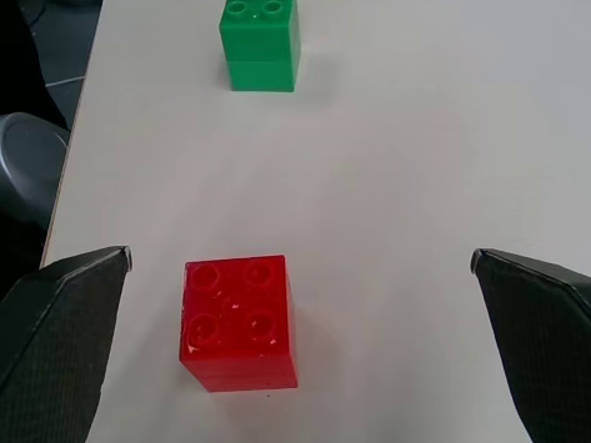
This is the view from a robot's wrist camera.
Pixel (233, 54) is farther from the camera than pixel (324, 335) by 52 mm.
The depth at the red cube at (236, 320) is 135 mm.
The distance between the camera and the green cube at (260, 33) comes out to 210 mm.
